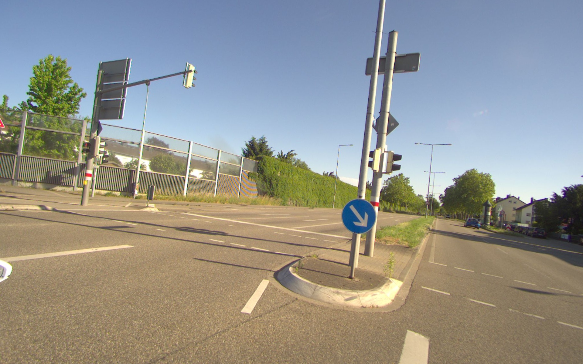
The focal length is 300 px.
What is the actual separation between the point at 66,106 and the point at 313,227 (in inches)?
969

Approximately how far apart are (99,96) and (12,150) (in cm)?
1414

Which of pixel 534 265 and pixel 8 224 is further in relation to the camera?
pixel 534 265

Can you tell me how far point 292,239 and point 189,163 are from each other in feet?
63.6

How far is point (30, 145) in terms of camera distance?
23.7 metres

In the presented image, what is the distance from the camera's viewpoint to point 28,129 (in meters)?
22.0

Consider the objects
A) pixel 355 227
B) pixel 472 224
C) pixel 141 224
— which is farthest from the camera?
pixel 472 224

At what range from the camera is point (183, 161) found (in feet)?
87.3

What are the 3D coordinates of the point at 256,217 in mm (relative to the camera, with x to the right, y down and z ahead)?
(-2263, 1636, 18525)

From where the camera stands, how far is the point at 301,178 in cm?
4687

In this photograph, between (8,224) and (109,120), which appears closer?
(8,224)

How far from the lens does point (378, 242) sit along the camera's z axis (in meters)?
11.0

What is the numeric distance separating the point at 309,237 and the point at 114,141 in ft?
64.8

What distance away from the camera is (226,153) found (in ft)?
103

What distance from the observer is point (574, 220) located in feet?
164

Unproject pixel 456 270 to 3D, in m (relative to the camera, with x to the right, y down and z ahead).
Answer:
(4.60, 2.17, 8.41)

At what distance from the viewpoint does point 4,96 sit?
2298cm

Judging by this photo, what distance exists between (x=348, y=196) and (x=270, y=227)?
5628cm

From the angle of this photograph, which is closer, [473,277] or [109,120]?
[473,277]

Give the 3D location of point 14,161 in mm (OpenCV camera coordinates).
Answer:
(-20238, -2030, 21778)

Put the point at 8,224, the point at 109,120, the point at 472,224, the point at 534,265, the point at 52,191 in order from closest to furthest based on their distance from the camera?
the point at 8,224 → the point at 534,265 → the point at 109,120 → the point at 52,191 → the point at 472,224

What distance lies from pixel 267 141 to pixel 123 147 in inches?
1207

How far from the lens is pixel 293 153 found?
51.5m
